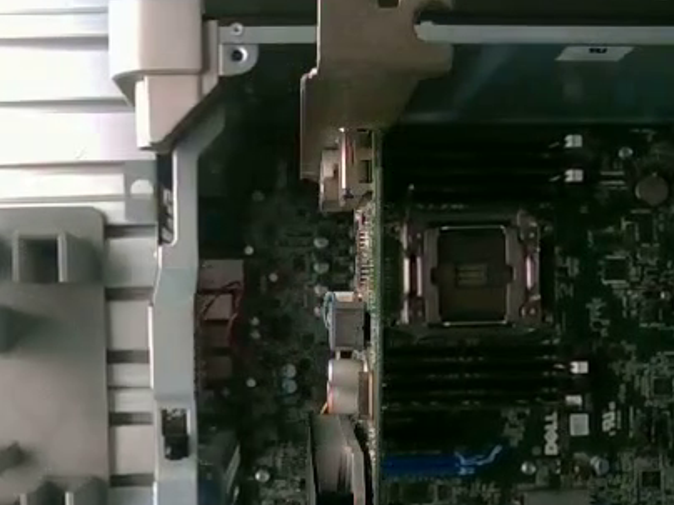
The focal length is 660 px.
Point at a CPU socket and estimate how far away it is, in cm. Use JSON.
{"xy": [471, 265], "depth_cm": 40.2}
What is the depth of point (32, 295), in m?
0.411
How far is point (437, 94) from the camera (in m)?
0.351
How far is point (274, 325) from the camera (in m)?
0.400
